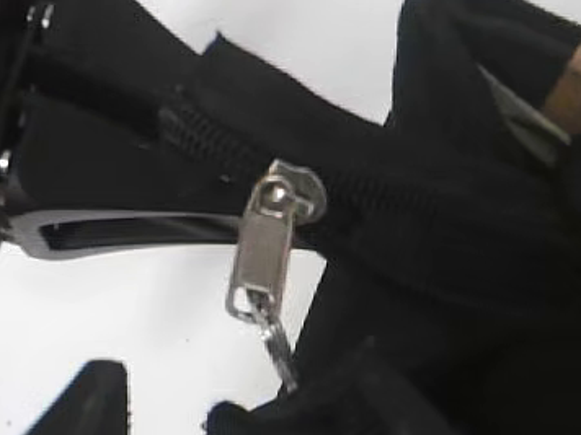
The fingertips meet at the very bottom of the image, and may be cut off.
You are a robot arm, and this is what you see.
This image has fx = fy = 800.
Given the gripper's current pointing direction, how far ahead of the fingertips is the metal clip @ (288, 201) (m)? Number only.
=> 0.022
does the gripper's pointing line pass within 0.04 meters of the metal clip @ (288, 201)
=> yes
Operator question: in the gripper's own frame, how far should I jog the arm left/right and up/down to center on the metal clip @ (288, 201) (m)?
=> right 0.009; up 0.027
